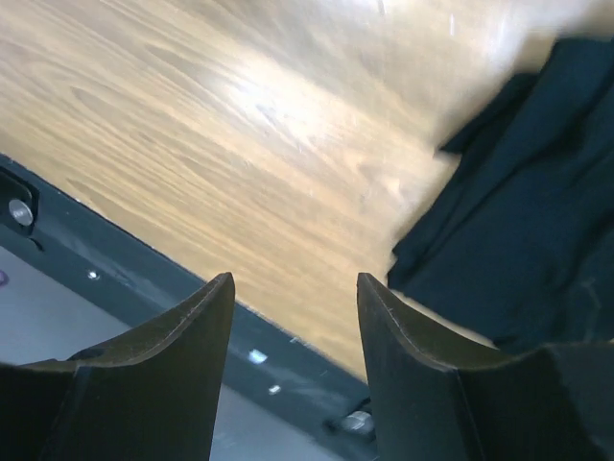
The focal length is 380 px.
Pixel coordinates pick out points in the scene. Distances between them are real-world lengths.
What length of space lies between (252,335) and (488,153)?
0.287 metres

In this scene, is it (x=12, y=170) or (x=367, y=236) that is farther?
(x=12, y=170)

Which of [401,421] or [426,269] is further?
[426,269]

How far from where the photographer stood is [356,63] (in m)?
0.253

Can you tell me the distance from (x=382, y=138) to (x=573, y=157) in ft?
0.388

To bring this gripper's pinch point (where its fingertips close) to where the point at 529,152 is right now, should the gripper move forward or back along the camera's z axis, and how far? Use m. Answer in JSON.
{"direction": "forward", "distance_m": 0.056}

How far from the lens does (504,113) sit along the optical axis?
0.213 m

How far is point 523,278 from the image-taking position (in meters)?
0.256

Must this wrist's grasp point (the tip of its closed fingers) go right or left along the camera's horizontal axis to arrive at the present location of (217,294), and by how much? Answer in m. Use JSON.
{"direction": "left", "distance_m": 0.024}

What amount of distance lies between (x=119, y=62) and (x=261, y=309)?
25.1 centimetres

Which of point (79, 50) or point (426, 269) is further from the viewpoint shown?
point (79, 50)

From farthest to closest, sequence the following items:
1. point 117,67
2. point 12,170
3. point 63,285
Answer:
1. point 63,285
2. point 12,170
3. point 117,67

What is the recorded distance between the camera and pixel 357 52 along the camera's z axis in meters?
0.250

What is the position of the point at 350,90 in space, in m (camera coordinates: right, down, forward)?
(0.029, -0.099, 0.262)

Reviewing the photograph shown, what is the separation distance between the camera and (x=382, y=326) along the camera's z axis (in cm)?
9.6

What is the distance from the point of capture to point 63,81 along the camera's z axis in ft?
1.073

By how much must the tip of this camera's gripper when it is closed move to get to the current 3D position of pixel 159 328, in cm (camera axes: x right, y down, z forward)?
(-3.0, 0.4, -5.8)

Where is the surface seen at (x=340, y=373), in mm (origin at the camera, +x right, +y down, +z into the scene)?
(31, 143, 382)

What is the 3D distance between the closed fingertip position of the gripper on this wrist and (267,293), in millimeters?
222

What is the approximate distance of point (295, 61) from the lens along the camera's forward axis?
0.264m

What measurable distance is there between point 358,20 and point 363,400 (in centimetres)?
34.7

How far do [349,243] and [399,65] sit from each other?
0.139 m

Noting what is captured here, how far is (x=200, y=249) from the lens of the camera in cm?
36.5

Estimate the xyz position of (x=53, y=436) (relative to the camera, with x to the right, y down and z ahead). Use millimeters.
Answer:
(-35, 28, 51)

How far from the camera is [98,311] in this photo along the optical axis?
0.455m

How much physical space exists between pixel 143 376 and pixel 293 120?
241 mm

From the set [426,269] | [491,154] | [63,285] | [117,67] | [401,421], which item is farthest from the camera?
[63,285]
